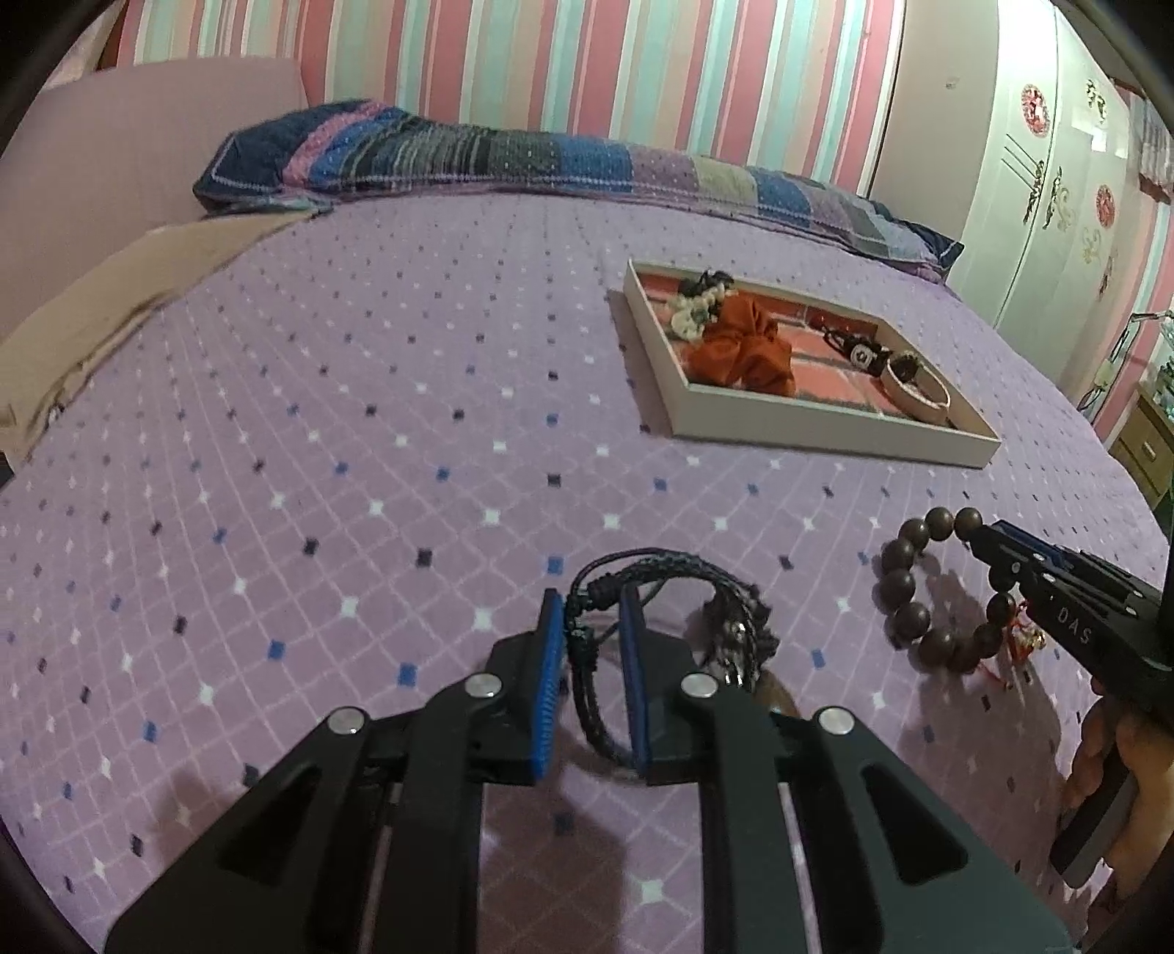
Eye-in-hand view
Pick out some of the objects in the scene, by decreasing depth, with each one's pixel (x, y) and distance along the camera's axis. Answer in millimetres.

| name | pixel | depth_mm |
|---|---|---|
| striped blanket | [327, 153] | 749 |
| beige ring bracelet | [916, 390] | 370 |
| orange scrunchie | [744, 344] | 280 |
| white tray | [694, 410] | 250 |
| brown wooden bead bracelet | [910, 618] | 166 |
| black braided cord bracelet | [736, 617] | 140 |

